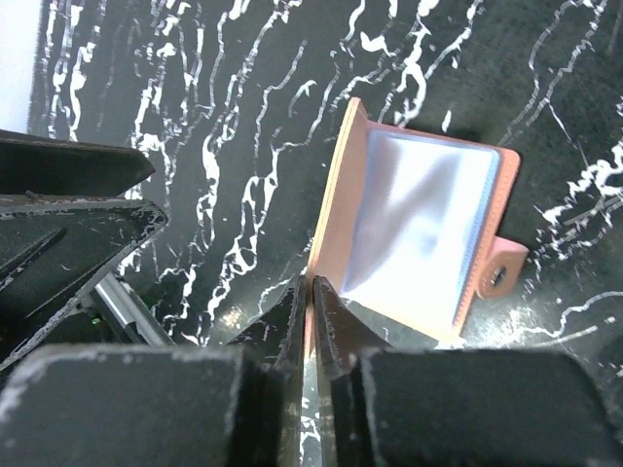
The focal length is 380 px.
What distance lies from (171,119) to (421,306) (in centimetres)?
25.0

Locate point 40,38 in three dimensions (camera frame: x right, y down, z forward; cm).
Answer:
(-31.2, -22.6, 42.8)

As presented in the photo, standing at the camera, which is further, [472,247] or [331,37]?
[331,37]

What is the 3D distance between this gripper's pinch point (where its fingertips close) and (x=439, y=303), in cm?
8.1

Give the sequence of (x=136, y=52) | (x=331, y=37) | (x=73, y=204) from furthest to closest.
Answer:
(x=136, y=52)
(x=331, y=37)
(x=73, y=204)

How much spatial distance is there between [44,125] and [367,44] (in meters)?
0.43

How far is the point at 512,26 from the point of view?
17.1 cm

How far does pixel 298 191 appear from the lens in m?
0.25

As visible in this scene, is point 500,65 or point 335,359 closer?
point 335,359

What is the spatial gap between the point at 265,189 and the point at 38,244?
6.02 inches

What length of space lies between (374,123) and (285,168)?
0.231ft

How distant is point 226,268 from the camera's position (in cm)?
30.4

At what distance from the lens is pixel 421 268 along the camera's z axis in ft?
0.63

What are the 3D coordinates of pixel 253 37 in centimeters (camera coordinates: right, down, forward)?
(-4.2, -13.5, 25.5)

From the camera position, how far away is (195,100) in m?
0.30

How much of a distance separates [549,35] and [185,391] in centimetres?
20.0

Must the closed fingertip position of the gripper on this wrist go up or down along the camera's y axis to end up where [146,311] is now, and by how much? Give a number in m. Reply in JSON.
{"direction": "down", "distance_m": 0.056}

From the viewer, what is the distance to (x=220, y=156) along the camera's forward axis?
0.29m

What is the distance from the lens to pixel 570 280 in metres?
0.17

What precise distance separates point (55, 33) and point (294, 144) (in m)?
0.35

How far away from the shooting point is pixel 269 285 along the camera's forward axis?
11.02 inches

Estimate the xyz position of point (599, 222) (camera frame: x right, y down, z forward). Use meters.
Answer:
(0.123, -0.007, 0.163)

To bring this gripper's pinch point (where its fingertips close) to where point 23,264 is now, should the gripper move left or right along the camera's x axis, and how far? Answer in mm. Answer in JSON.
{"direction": "left", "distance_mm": 103}

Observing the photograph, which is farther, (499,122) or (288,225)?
(288,225)

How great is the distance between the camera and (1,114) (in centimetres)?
48.2

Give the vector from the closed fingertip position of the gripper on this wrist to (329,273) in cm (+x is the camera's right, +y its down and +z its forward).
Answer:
(0.8, -0.4, 1.7)

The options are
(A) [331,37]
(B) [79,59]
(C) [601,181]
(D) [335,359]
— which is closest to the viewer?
(D) [335,359]
